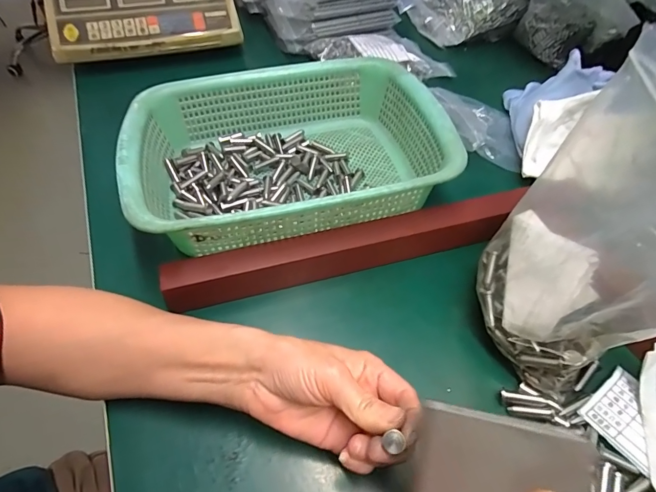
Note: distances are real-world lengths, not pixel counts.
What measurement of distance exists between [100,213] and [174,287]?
29.5 centimetres

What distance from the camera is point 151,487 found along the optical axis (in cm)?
24.8

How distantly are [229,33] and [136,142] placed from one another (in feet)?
1.013

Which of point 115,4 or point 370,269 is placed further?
point 115,4

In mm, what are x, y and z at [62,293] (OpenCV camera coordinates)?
(-192, 34, 285)

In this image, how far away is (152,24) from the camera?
546 mm

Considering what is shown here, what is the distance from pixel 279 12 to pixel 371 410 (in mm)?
557

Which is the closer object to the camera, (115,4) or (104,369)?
(104,369)

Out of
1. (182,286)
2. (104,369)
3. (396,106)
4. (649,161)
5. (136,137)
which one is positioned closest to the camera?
(649,161)

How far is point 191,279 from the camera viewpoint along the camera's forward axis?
307 millimetres

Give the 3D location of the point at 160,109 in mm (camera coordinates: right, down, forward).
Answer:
(-173, -141, 406)

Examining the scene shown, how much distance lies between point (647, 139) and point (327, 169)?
28.8 cm

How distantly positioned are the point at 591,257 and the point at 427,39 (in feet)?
1.781

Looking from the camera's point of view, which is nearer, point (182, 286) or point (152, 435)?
point (152, 435)

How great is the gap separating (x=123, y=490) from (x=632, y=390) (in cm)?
34.9

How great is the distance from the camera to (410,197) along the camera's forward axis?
1.157ft

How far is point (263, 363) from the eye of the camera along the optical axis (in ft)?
0.797

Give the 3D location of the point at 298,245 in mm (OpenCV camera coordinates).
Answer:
(-25, 0, 332)

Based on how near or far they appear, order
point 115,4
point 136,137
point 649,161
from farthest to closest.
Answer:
1. point 115,4
2. point 136,137
3. point 649,161

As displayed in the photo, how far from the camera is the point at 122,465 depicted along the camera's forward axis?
254 mm

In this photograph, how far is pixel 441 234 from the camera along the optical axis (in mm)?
357

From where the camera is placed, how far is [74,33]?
519 millimetres

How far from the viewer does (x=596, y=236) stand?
225 mm
